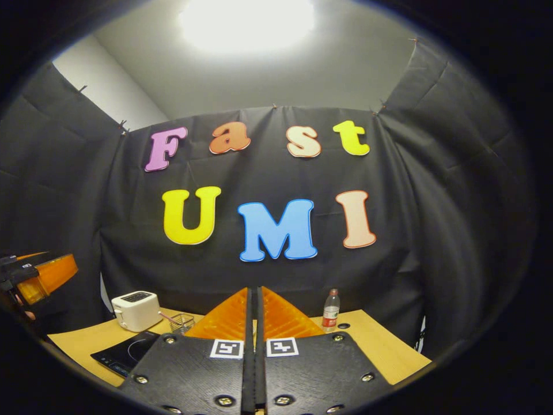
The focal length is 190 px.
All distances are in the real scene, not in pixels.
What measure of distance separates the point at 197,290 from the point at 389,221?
1030 millimetres

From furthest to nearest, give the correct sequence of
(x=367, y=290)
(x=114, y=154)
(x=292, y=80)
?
(x=292, y=80) → (x=114, y=154) → (x=367, y=290)

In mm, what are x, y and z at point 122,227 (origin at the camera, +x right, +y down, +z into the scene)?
(-879, 131, 792)

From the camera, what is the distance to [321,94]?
200.9cm

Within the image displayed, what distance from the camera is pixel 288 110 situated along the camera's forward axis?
1.02 m

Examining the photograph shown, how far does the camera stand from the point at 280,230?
826 mm

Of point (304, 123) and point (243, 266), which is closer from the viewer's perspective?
point (243, 266)

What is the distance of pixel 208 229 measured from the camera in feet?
2.69

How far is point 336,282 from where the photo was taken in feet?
2.52

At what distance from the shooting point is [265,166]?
90.1 centimetres

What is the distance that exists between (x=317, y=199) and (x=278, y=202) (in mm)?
186

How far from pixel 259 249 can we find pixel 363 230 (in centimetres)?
50.2

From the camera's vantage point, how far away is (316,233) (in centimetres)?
82.5

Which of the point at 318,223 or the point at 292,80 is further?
the point at 292,80

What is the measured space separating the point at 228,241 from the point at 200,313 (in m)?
0.47

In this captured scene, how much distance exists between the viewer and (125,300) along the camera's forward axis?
0.44 m

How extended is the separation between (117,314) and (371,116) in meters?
1.75

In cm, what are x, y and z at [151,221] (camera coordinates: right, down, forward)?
(-66.3, 8.4, 82.4)

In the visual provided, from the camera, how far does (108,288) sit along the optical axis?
2.221 feet

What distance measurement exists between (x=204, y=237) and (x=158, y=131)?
92.4cm

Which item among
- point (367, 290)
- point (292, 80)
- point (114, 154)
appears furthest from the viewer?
point (292, 80)

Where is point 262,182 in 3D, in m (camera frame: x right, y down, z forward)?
(-0.063, -0.137, 0.882)

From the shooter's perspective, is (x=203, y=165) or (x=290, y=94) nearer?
(x=203, y=165)
